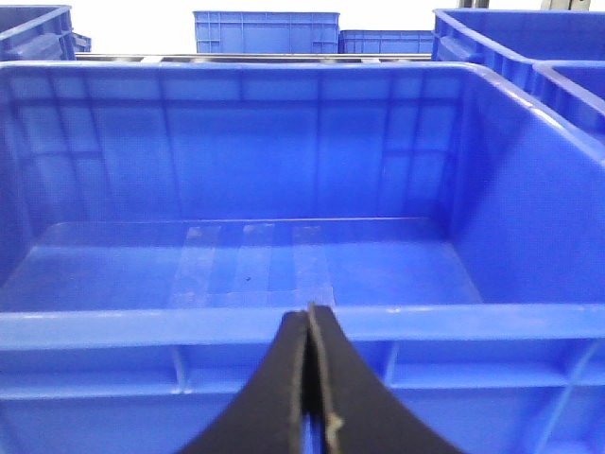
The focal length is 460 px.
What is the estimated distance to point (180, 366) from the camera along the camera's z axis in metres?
0.161

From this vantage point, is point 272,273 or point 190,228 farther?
point 190,228

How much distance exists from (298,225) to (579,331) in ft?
1.051

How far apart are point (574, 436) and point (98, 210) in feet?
1.364

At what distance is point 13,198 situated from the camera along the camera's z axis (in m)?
0.399

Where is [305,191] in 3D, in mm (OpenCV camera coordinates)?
(0, -25, 450)

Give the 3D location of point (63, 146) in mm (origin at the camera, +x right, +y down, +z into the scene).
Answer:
(-216, -63, 417)

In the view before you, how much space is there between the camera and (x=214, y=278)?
1.292 feet

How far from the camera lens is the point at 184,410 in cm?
17.9

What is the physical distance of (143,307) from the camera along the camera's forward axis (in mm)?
364

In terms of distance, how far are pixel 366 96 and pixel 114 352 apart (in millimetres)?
311

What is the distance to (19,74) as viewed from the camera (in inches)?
15.14

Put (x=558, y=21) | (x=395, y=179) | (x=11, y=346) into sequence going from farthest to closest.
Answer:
(x=558, y=21) > (x=395, y=179) > (x=11, y=346)

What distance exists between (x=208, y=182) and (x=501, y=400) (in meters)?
0.322

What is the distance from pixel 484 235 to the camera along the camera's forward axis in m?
0.371

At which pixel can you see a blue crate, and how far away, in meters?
(142,326), 0.147 meters

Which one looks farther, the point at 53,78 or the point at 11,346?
the point at 53,78

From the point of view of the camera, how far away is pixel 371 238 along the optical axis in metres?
0.442
